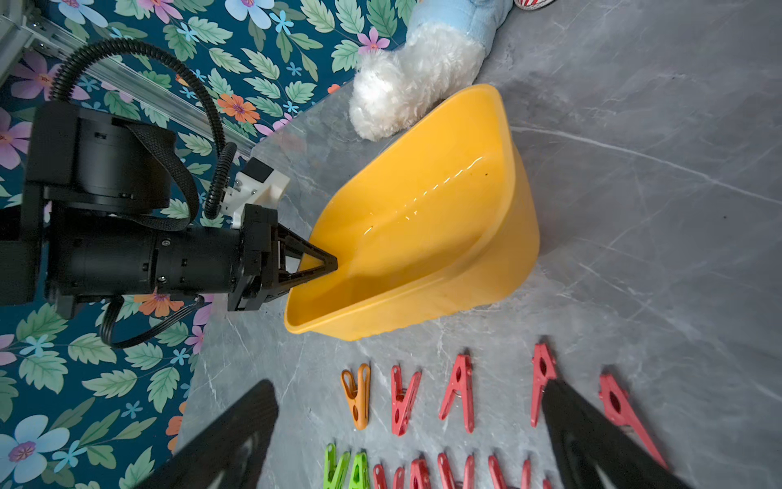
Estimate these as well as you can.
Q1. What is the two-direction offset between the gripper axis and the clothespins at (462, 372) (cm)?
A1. 5 cm to the right, 12 cm down.

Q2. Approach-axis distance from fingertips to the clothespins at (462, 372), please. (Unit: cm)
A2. 10 cm.

